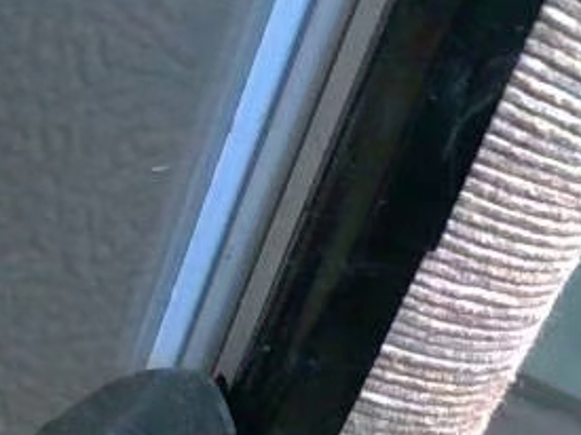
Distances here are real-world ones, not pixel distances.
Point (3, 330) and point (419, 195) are 55 millimeters apart.
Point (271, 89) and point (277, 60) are 3 millimeters apart.
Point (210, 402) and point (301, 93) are 35 millimeters apart.
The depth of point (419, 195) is 84 millimeters.
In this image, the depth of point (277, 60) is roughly 91 millimeters.
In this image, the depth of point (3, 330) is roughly 109 millimeters.
